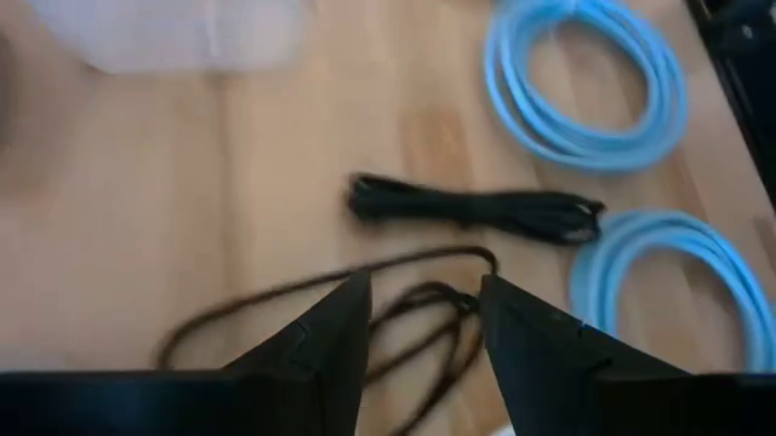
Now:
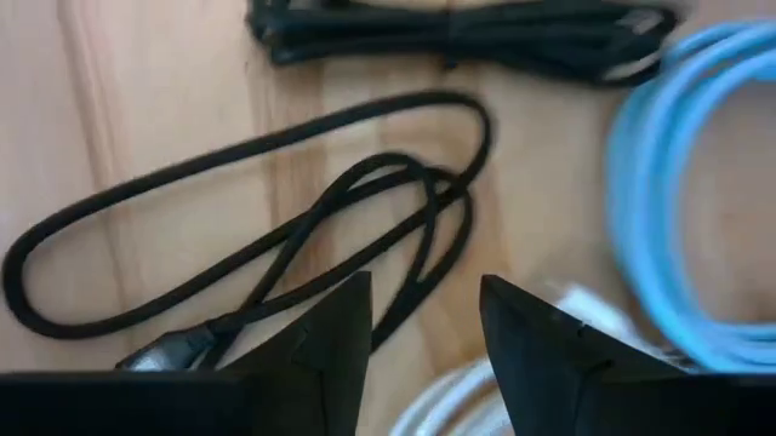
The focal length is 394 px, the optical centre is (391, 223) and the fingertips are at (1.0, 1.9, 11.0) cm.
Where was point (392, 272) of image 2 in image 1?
[426, 370]
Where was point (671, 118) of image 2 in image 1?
[607, 263]
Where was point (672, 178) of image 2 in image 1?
[611, 301]
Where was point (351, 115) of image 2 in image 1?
[404, 258]
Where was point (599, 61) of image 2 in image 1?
[557, 228]
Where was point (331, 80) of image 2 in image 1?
[391, 236]
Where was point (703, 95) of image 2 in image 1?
[626, 250]
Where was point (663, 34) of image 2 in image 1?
[595, 213]
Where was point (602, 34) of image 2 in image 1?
[558, 212]
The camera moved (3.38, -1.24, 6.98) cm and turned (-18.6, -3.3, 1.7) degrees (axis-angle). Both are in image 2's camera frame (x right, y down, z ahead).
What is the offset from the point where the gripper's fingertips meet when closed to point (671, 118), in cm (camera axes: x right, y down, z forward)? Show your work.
Match in image 1: (607, 263)
Lens distortion: small
Without the rotation = (607, 263) rotated by (18.6, 3.3, -1.7) degrees = (642, 125)
Parallax in x = 642 − 671 = -29 px
Pixels from centre = 642 − 391 = 251 px
Depth = (focal length × move right − pixels from centre × move ahead) ÷ parallax = (394 × 3.38 − 251 × 6.98) ÷ (-29) = (1331.72 − 1751.98) ÷ (-29) = -420.26 ÷ (-29) = 14.5 cm
Right of the camera = (x − centre x) × depth ÷ focal length = (671 − 391) × 14.5 ÷ 394 = 10.3 cm
Down from the camera = (y − centre y) × depth ÷ focal length = (118 − 223) × 14.5 ÷ 394 = -3.9 cm
Offset = (right, down, depth) − fingertips = (10.3, -3.9, 14.5) − (1.0, 1.9, 11.0) = (9.3, -5.8, 3.5) cm
Would the fingertips close on that exact spot? no
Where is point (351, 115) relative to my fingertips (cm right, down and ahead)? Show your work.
Match in image 1: (404, 258)
Lens distortion: small
Without the rotation = (404, 258) rotated by (18.6, 3.3, -1.7) degrees = (427, 127)
Parallax in x = 427 − 351 = 76 px
Pixels from centre = 427 − 391 = 36 px
Depth = (focal length × move right − pixels from centre × move ahead) ÷ parallax = (394 × 3.38 − 36 × 6.98) ÷ 76 = (1331.72 − 251.28) ÷ 76 = 1080.44 ÷ 76 = 14.2 cm
Right of the camera = (x − centre x) × depth ÷ focal length = (351 − 391) × 14.2 ÷ 394 = -1.4 cm
Down from the camera = (y − centre y) × depth ÷ focal length = (115 − 223) × 14.2 ÷ 394 = -3.9 cm
Offset = (right, down, depth) − fingertips = (-1.4, -3.9, 14.2) − (1.0, 1.9, 11.0) = (-2.4, -5.8, 3.2) cm
Would the fingertips close on that exact spot? no
